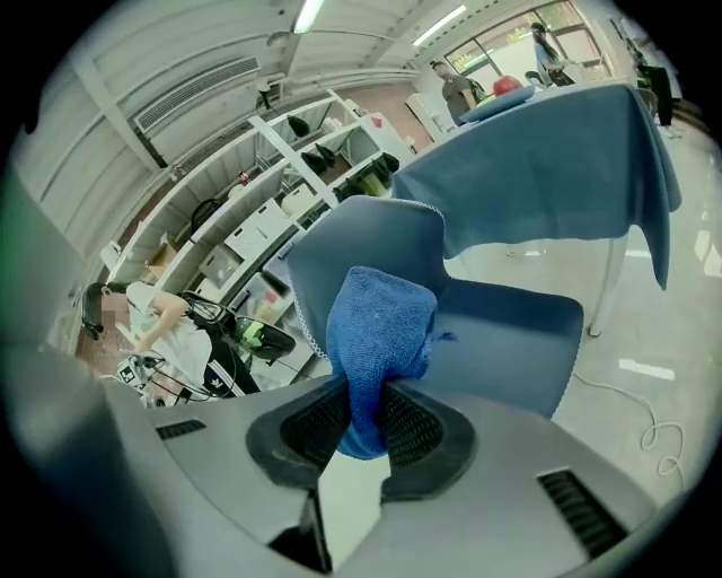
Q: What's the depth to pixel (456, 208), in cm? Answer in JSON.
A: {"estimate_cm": 43.0}
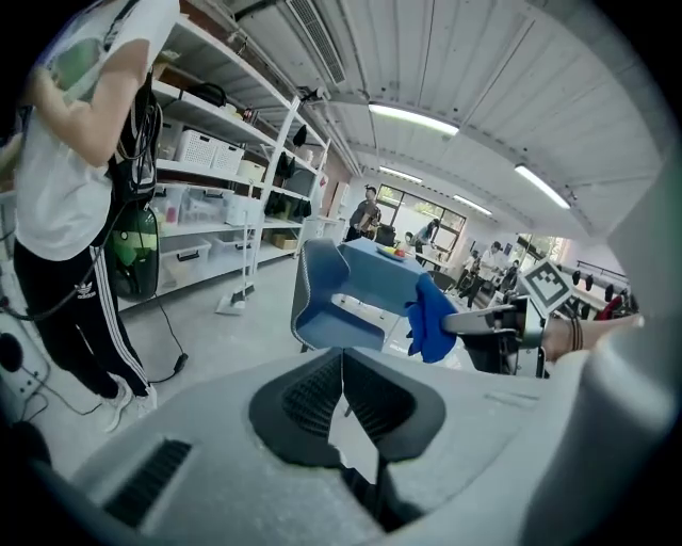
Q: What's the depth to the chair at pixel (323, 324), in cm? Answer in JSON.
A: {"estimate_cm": 77.3}
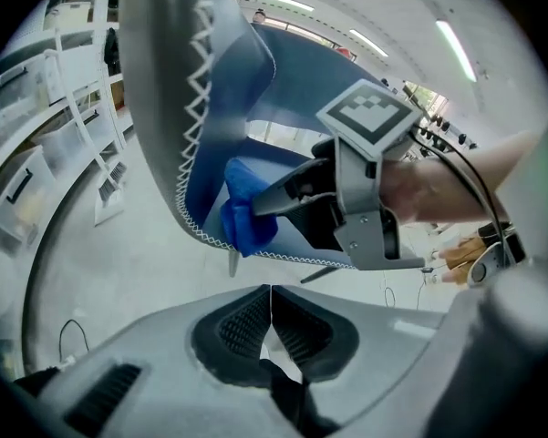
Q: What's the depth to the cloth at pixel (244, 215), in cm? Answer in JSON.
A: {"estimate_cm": 17.2}
